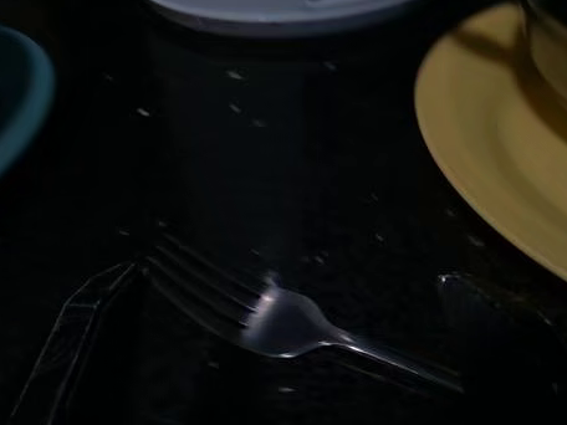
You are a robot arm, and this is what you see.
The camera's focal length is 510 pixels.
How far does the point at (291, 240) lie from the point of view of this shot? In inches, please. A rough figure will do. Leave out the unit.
7

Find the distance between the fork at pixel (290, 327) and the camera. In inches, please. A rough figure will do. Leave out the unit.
6

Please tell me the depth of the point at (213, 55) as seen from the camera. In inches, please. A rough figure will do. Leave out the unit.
11

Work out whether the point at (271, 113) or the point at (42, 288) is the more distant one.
point at (271, 113)

